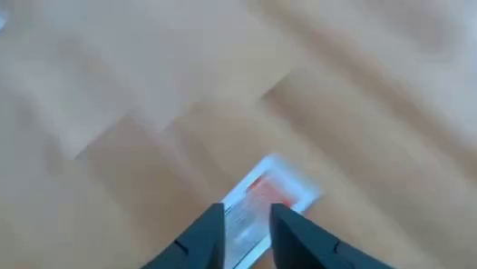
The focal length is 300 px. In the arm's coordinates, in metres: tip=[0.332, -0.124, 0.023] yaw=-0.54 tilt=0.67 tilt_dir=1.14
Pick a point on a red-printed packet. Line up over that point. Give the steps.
Red-printed packet: pixel (258, 208)
Where the gripper would land: (249, 225)
Gap right in the image ≈ 0.004 m
Gap up in the image ≈ 0.008 m
Image right, in the arm's axes = (cos(yaw), sin(yaw)) = (cos(-0.54), sin(-0.54)) = (0.858, -0.514)
Image up, in the arm's axes = (-sin(yaw), cos(yaw)) = (0.514, 0.858)
Move = gap right × image right + gap up × image up = 0.004 × (0.858, -0.514) + 0.008 × (0.514, 0.858) = (0.008, 0.005) m
Goal = tip + move = (0.332, -0.124) + (0.008, 0.005) = (0.340, -0.119) m
Length of the move = √(0.008² + 0.005²) = 0.009 m
Lined up before the move (within 0.02 m)? 0.009 < 0.02, so yes
